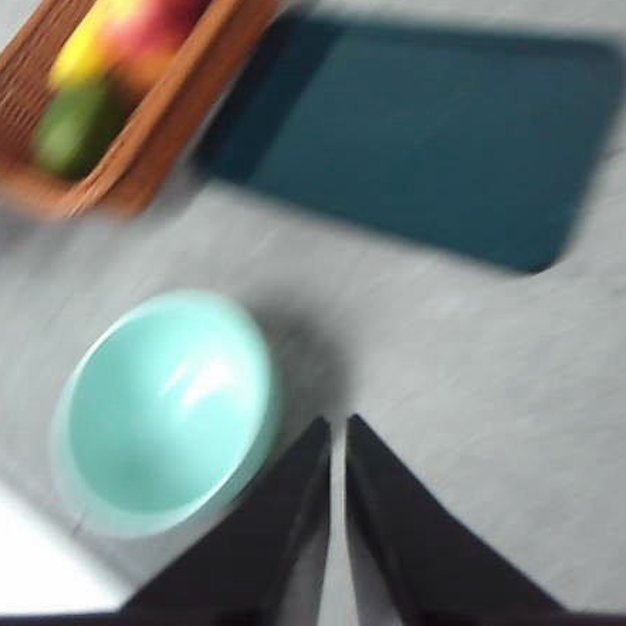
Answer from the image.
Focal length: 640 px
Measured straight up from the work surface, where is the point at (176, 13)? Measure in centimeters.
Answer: It's 5.6 cm up.
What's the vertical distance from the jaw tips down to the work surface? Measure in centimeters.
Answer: The tips are 20.5 cm up.
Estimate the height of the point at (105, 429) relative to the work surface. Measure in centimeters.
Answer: It's 3.3 cm up.
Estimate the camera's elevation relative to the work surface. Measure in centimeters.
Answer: It's 32.1 cm up.
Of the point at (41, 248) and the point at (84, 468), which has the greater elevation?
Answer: The point at (84, 468) is higher.
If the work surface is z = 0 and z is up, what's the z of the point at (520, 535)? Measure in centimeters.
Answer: It's 0.0 cm up.
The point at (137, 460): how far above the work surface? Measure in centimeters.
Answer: It's 1.8 cm up.
